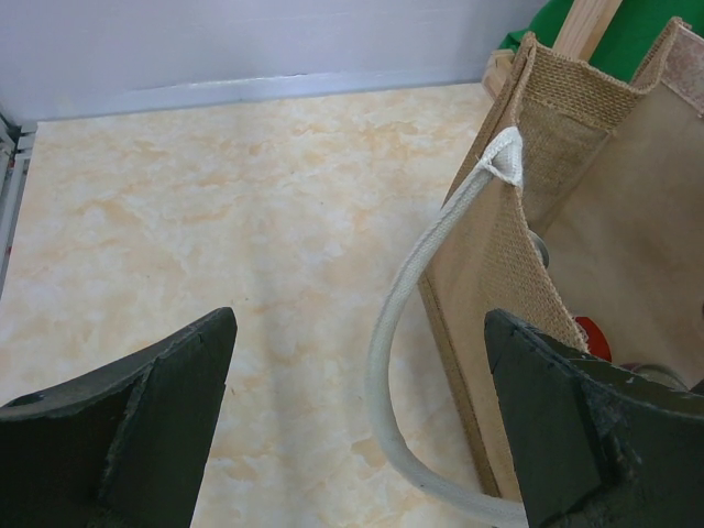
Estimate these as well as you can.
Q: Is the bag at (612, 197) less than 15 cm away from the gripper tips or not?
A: no
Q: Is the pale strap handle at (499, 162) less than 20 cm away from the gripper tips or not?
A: yes
